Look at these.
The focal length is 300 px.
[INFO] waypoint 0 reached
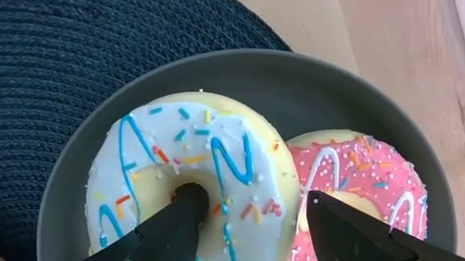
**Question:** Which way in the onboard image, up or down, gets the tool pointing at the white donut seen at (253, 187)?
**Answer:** up

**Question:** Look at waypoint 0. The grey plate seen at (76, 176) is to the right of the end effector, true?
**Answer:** Nope

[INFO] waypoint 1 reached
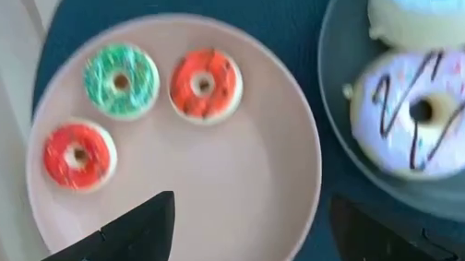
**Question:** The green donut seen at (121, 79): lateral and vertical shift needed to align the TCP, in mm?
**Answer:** left 84, then up 34

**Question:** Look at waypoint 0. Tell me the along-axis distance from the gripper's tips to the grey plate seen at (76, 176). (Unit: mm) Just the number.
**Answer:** 37

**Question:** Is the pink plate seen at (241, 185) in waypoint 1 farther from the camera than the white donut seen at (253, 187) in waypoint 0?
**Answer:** Yep

